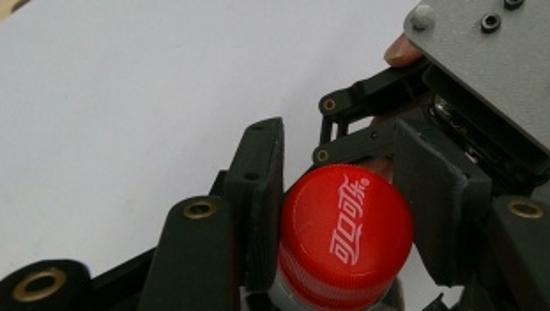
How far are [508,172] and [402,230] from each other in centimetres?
6.6

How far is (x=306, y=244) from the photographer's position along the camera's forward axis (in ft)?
0.27

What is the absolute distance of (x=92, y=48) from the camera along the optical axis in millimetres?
359

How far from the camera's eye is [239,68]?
0.36m

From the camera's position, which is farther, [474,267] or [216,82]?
[216,82]

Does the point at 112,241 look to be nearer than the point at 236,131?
Yes

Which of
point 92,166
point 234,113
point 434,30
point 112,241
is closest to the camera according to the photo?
point 434,30

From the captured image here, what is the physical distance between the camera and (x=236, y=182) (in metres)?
0.08

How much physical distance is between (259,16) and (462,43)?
327 millimetres

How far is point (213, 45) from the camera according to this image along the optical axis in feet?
1.21

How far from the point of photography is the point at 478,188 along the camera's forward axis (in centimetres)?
7.3

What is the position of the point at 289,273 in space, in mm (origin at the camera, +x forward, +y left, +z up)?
(88, -3, -27)

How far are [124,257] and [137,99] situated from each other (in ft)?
0.44

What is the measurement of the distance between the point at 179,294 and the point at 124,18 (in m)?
0.38

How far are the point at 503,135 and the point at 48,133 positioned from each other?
31.8 cm

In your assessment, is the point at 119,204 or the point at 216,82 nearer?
the point at 119,204

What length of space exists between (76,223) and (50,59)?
161 millimetres

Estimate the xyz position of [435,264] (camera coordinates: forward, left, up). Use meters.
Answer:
(0.084, -0.037, -0.025)

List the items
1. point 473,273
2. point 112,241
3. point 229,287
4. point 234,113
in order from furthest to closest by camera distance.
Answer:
point 234,113, point 112,241, point 473,273, point 229,287

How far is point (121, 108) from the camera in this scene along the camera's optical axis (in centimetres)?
32.8

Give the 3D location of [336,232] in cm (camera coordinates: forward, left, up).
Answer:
(8.3, -1.4, -1.7)

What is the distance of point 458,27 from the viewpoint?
0.311 ft

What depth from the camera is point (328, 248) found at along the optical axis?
0.08 meters
